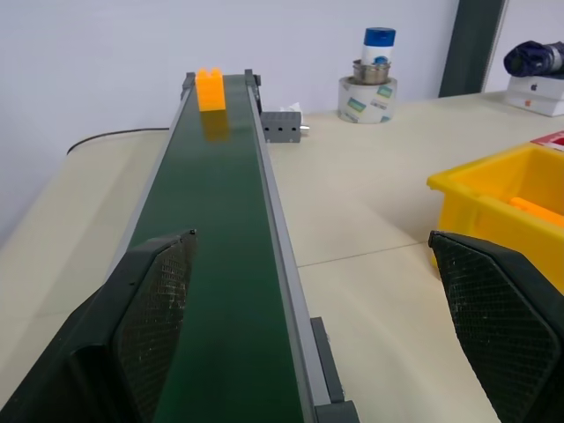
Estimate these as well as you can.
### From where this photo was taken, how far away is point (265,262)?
About 17.0 cm

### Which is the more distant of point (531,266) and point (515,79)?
Point (515,79)

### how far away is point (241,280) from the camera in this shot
About 15.9 cm

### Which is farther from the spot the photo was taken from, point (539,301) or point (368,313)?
Point (368,313)

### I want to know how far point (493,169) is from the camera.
About 27.6 cm

